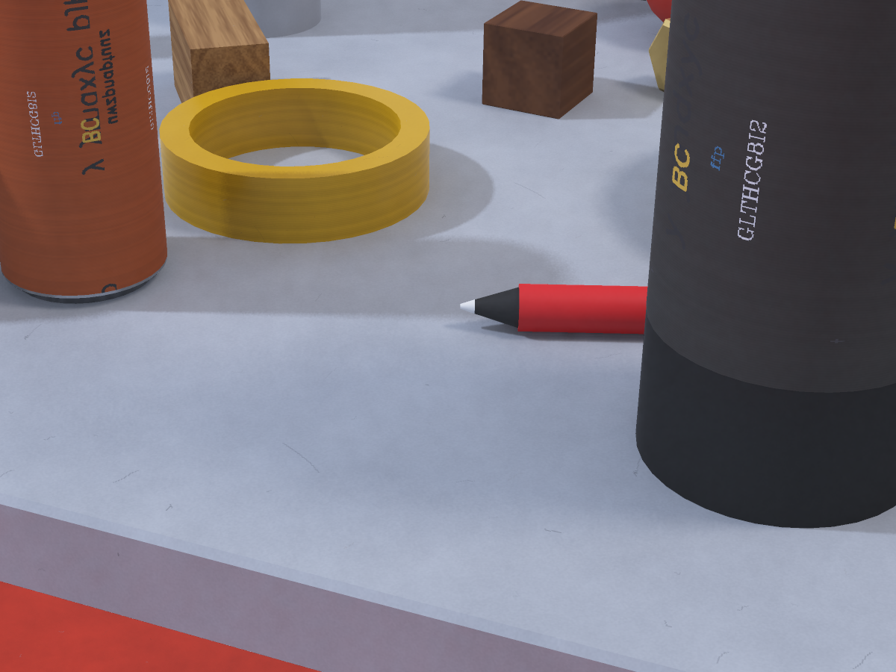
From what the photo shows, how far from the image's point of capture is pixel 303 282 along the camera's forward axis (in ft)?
1.67

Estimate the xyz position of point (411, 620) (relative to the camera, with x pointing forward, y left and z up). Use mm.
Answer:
(368, 9, -67)

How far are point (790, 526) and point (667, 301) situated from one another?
65 millimetres

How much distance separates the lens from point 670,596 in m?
0.37

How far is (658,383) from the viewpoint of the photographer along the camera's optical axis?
15.85 inches

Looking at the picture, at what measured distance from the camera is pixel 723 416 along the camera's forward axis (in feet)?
1.27

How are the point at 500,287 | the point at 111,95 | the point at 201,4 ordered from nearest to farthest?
1. the point at 111,95
2. the point at 500,287
3. the point at 201,4

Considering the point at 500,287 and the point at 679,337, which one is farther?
the point at 500,287

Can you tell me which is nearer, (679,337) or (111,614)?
(679,337)

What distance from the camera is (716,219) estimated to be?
14.39 inches

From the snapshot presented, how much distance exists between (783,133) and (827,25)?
2.6cm

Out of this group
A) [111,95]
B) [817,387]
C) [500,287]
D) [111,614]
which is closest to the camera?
[817,387]

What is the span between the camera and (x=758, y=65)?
343mm

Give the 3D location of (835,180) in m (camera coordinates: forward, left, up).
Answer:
(0.348, -0.086, 0.035)

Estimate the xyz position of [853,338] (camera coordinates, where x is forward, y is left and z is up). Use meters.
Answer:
(0.368, -0.095, -0.001)

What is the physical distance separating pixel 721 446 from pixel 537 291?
10.2 cm

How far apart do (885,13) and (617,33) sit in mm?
411

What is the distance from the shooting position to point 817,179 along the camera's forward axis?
34.9 centimetres

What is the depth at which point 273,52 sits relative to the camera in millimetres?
704

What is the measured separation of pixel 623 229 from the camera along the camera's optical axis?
54.6 centimetres

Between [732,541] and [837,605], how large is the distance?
32mm

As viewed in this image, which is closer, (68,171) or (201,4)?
(68,171)

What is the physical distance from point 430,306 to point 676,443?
12.0 cm
